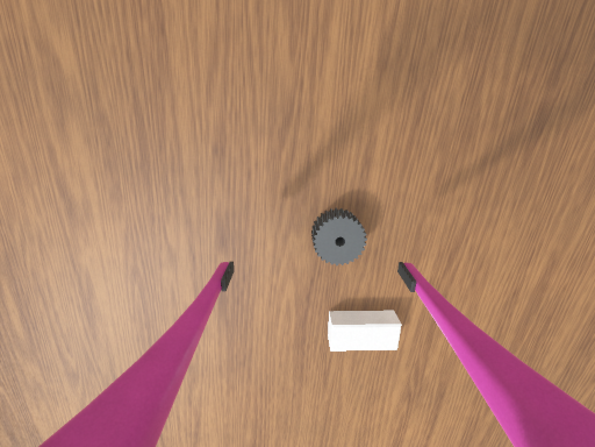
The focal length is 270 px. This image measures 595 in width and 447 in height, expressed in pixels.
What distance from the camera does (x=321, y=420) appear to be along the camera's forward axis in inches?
9.49

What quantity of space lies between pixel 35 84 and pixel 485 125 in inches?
9.99

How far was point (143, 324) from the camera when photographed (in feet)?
0.664

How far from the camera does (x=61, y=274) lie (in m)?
0.187

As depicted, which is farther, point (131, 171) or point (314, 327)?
point (314, 327)

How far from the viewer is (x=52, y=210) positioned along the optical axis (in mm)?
172

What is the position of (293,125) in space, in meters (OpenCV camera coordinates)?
(-0.002, -0.057, 0.157)

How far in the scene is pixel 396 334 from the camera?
0.188m

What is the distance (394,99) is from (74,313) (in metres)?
0.260

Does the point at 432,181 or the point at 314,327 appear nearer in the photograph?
the point at 432,181

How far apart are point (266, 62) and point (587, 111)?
18.7 cm

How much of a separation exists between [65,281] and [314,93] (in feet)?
0.681

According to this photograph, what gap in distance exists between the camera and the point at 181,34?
14.1cm

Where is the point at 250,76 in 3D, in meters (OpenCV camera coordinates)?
(-0.026, -0.080, 0.148)

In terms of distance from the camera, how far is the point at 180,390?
0.740 ft

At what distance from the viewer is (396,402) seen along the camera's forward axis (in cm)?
23.5

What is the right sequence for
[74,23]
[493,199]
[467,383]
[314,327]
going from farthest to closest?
[467,383] > [314,327] > [493,199] > [74,23]
